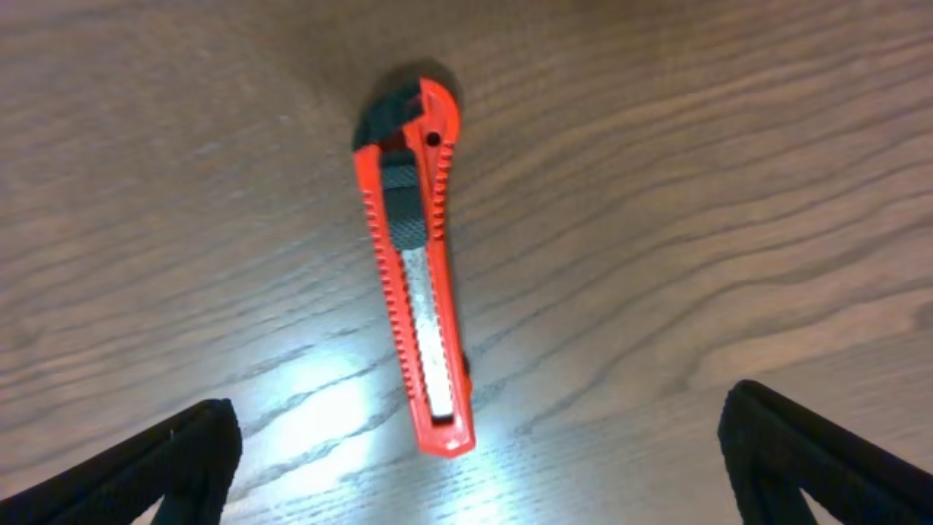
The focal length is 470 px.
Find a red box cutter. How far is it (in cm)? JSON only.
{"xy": [410, 126], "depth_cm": 16.0}
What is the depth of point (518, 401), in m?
0.202
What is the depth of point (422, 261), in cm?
17.3
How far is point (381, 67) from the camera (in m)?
0.162
